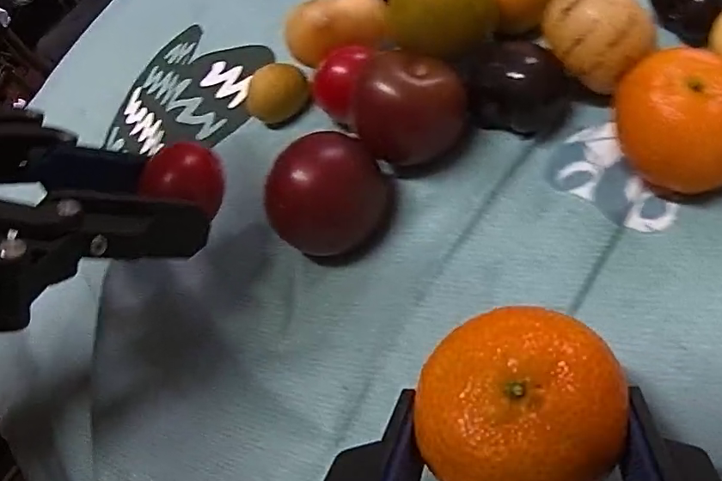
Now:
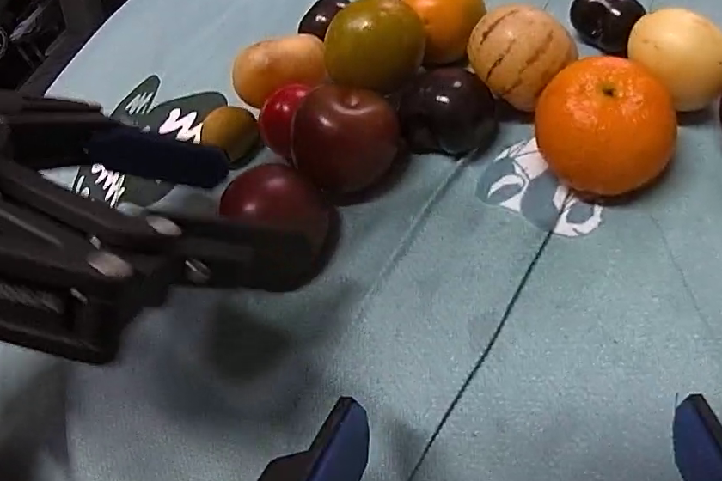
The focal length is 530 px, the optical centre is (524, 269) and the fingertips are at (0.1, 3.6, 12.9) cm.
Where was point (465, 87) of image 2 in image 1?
[539, 64]
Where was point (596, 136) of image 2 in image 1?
[681, 133]
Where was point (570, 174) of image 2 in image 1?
[648, 168]
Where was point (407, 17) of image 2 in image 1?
out of view
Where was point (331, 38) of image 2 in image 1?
[397, 1]
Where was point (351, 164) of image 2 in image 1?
[415, 137]
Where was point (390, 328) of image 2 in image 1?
[451, 315]
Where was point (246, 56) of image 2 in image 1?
[301, 12]
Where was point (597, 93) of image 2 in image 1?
[684, 88]
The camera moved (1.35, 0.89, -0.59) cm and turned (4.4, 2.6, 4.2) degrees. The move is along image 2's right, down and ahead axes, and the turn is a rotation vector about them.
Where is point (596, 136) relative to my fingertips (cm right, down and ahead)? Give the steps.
In image 1: (681, 133)
Lens distortion: too large to triangulate
Depth by eye ≈ 14.9 cm
Right of the camera ≈ 2.1 cm
Down from the camera ≈ -3.9 cm
From the fingertips = (right, down, depth) − fingertips = (2.1, -3.9, 14.9) − (0.1, 3.6, 12.9) = (2.0, -7.5, 2.0) cm
Would the fingertips close on that exact spot? no
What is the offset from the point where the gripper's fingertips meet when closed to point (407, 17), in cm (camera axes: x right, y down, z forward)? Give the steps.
In image 1: out of view, so can't triangulate
Depth by eye ≈ 17.3 cm
Right of the camera ≈ -4.2 cm
Down from the camera ≈ -9.1 cm
From the fingertips = (right, down, depth) − fingertips = (-4.2, -9.1, 17.3) − (0.1, 3.6, 12.9) = (-4.3, -12.7, 4.4) cm
Would the fingertips close on that exact spot? no
